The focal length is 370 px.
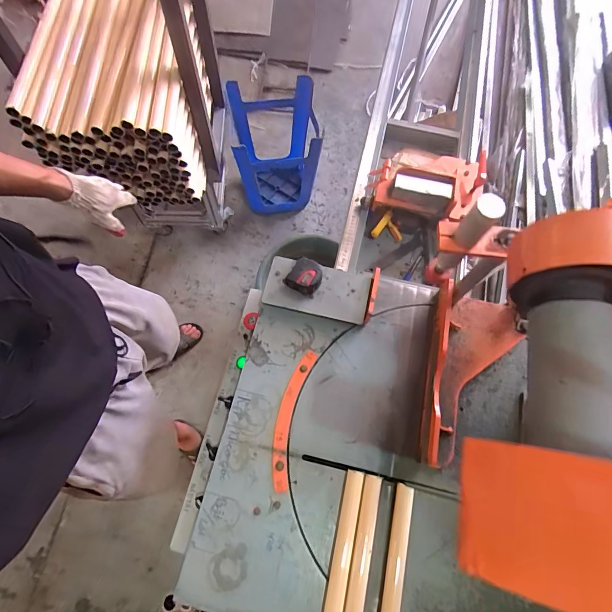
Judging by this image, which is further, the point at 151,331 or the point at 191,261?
the point at 191,261

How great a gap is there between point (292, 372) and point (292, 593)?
1.129 ft

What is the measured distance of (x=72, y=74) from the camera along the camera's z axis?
1.074 meters

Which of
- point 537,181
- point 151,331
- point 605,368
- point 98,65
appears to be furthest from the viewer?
point 537,181

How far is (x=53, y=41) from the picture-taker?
3.463 feet

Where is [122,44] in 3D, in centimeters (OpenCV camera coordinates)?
(-50.6, -72.1, 102.6)

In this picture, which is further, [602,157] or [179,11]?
[602,157]

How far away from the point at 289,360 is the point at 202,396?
2.454 ft

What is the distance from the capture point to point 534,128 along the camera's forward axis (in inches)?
71.00

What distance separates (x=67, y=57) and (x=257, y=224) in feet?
2.691

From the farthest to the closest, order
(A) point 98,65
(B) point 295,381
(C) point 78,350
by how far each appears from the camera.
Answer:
(A) point 98,65, (B) point 295,381, (C) point 78,350

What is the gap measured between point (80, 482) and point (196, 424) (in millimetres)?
754

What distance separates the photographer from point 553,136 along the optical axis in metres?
1.672

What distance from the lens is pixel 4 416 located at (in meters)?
0.286

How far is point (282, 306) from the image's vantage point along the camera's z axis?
0.714 meters

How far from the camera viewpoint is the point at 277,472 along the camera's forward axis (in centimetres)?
63.7

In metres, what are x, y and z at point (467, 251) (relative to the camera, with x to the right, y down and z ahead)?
(0.236, -0.080, 0.544)

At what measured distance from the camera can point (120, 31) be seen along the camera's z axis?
1.018m

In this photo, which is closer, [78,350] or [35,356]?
[35,356]

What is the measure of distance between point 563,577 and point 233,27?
7.711ft

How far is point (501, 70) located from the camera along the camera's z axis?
2.030 metres

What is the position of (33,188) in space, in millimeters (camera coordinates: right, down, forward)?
(-385, -166, 526)

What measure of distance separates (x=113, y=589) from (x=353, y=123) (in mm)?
2036
